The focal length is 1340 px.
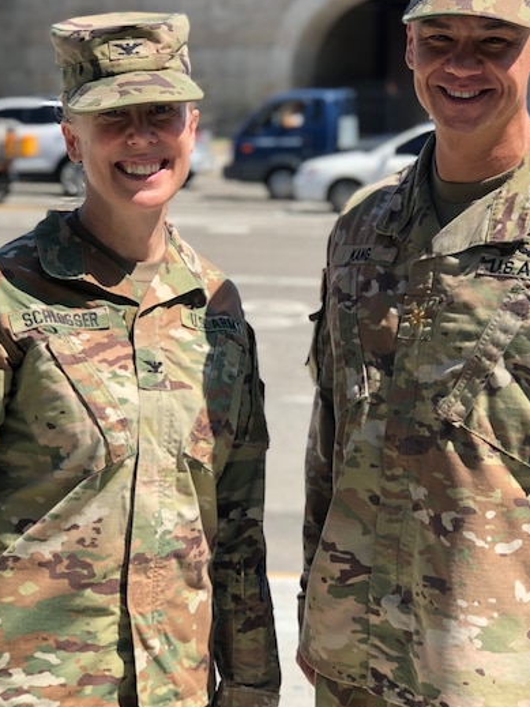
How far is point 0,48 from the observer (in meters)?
32.2

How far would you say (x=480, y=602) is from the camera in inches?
94.0

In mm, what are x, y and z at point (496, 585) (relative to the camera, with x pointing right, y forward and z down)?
(412, 2385, 412)

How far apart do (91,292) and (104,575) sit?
0.51m

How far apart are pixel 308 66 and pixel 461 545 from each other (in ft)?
95.5

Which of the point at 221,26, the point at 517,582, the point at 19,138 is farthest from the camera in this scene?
the point at 221,26

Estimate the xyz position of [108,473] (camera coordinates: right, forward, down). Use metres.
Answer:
(-0.28, 2.42, 0.21)

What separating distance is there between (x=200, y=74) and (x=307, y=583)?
2862 cm

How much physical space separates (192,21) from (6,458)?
2803 centimetres

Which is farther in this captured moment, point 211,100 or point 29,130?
point 211,100

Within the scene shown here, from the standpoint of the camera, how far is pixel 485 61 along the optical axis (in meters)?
2.38

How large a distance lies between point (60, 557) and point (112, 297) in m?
0.48

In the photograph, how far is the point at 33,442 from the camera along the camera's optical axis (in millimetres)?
2403

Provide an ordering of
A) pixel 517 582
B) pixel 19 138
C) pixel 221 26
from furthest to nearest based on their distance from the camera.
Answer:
1. pixel 221 26
2. pixel 19 138
3. pixel 517 582

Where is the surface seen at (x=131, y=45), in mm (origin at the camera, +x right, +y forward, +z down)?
(-246, 2452, -566)

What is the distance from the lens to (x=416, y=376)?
245cm

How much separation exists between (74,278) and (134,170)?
23 centimetres

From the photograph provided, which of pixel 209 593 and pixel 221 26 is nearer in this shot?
pixel 209 593

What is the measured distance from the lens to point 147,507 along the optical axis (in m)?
2.45

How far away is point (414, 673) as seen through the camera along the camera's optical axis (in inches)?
97.4

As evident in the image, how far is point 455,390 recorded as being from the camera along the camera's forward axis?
2390 mm

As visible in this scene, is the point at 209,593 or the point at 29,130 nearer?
the point at 209,593

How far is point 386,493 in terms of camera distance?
248 cm
